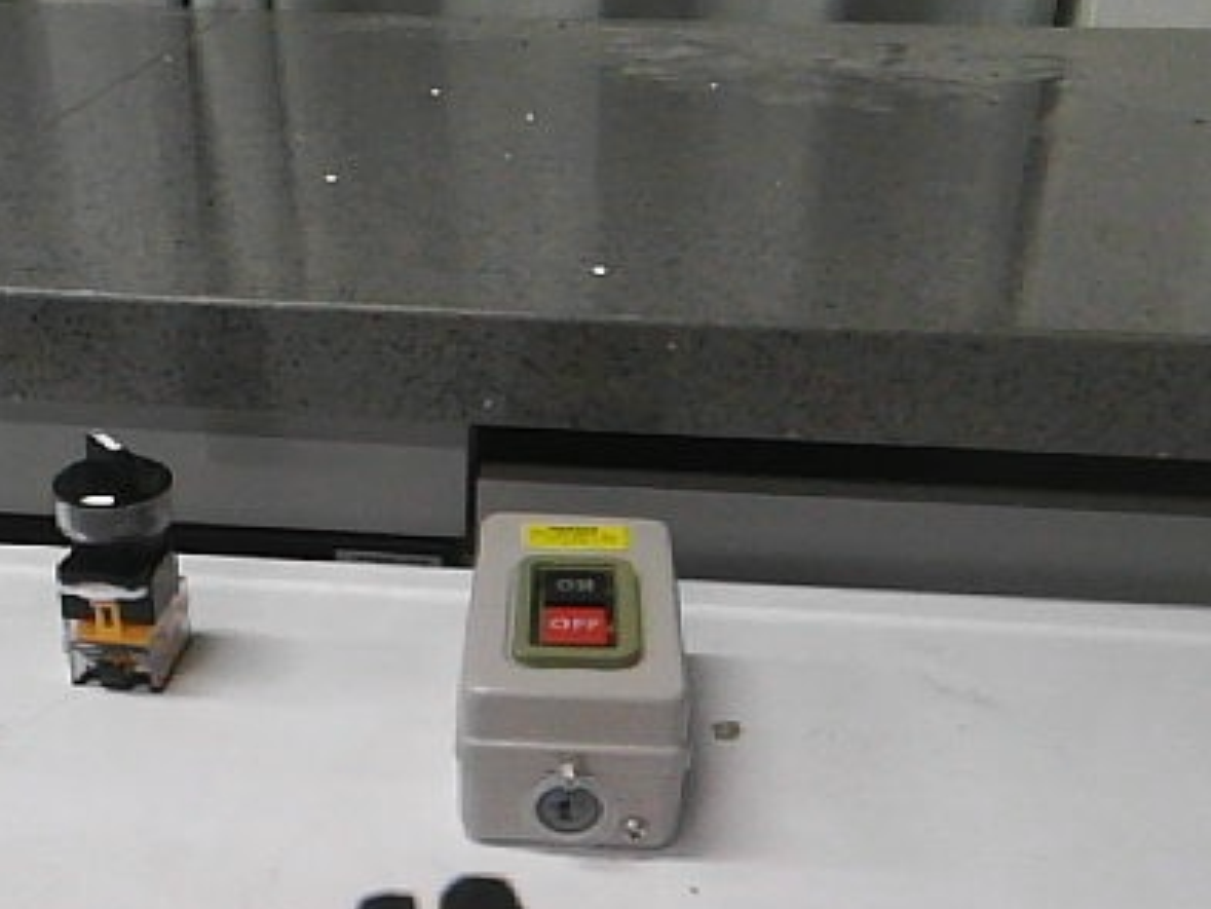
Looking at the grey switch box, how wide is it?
0.06 m
